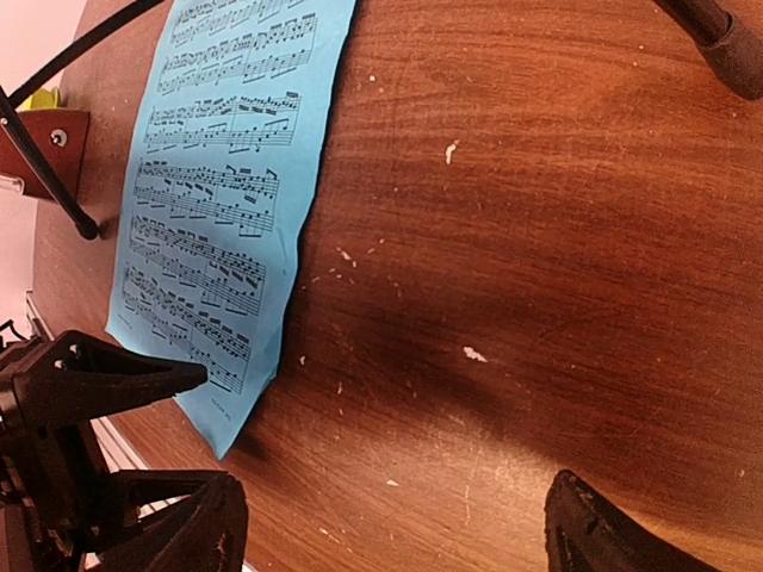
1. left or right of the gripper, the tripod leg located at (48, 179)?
Left
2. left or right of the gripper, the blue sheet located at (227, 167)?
Left
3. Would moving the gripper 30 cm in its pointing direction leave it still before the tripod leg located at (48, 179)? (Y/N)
N
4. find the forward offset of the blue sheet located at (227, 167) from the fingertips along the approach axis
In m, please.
0.141 m
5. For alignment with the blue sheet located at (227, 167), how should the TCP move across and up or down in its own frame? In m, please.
0.086 m to the left, then 0.064 m up
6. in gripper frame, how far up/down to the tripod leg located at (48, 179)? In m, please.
0.070 m up
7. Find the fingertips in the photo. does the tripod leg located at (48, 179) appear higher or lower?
Higher
